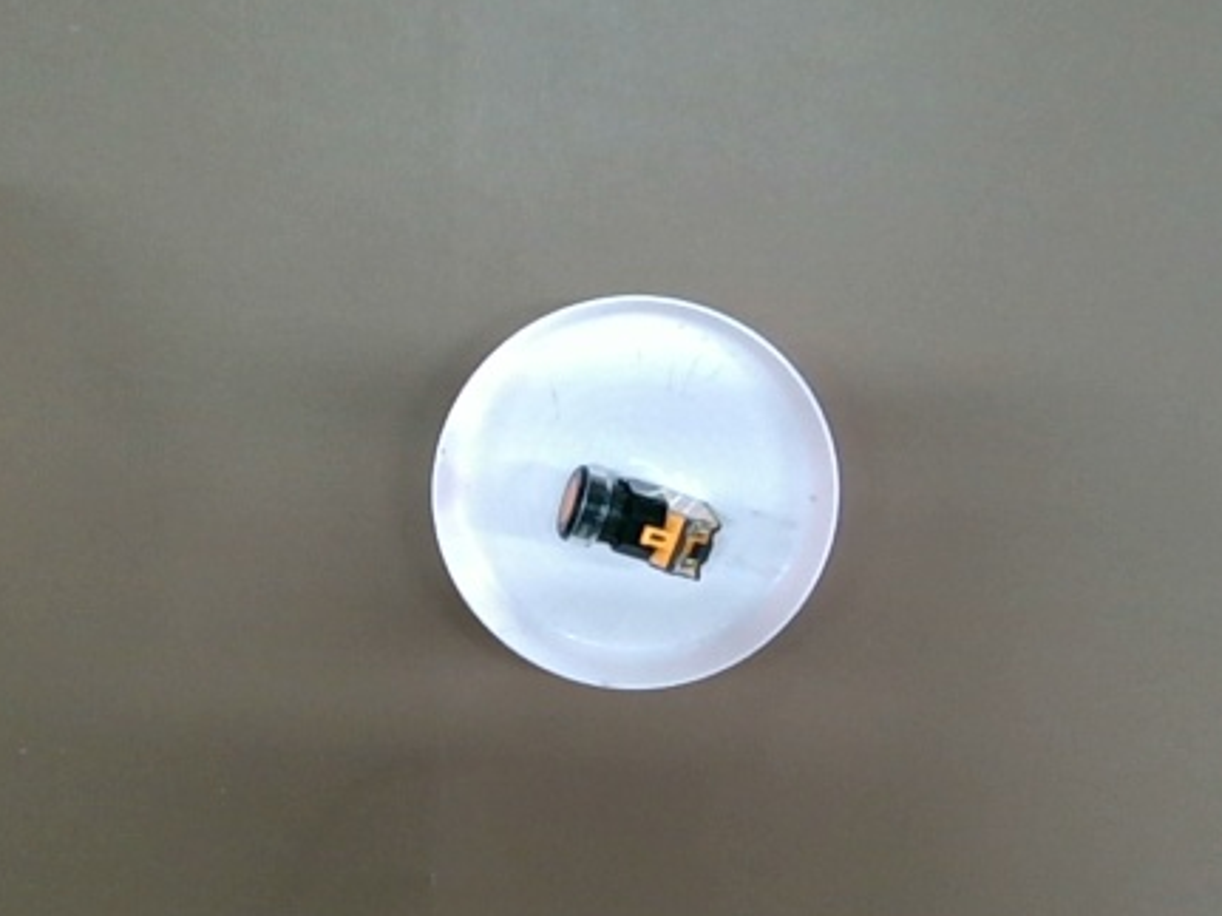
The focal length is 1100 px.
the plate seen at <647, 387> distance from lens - 50.2 cm.
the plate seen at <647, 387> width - 18.5 cm.
